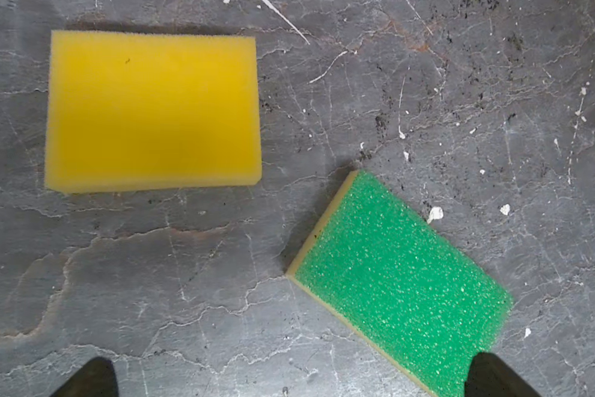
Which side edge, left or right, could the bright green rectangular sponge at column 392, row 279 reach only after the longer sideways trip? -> left
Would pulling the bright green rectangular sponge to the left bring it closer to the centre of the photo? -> yes
